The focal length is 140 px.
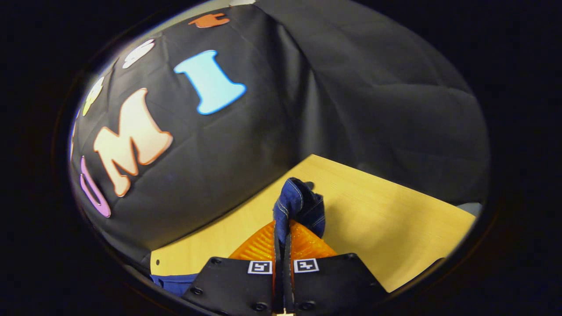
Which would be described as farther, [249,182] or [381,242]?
[249,182]

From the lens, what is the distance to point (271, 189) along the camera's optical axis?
0.436 metres

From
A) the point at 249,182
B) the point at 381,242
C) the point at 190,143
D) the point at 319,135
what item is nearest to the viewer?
the point at 381,242

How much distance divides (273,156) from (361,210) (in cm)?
30.1

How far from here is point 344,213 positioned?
0.851ft

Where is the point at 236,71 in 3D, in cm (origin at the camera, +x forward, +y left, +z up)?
(32.0, 13.5, 30.6)

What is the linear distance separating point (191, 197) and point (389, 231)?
1.572 ft

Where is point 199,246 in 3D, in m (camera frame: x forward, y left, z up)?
(0.332, 0.286, -0.335)

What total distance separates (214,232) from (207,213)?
83mm

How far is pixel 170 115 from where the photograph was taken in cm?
25.2

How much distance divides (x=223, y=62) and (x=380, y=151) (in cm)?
73.5

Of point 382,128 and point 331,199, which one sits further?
point 382,128

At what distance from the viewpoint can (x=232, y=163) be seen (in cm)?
35.9

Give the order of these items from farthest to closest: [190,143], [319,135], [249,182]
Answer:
1. [319,135]
2. [249,182]
3. [190,143]

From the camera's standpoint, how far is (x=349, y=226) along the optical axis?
227mm

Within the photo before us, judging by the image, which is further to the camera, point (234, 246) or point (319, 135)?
point (319, 135)

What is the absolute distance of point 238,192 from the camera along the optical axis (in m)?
0.391

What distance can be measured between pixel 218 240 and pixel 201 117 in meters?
0.412

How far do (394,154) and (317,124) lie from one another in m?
0.395

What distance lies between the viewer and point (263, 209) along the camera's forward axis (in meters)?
0.380

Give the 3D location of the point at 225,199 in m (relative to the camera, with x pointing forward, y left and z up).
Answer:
(0.377, 0.167, -0.128)

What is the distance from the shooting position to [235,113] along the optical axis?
333 mm

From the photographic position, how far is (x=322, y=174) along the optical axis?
407 mm
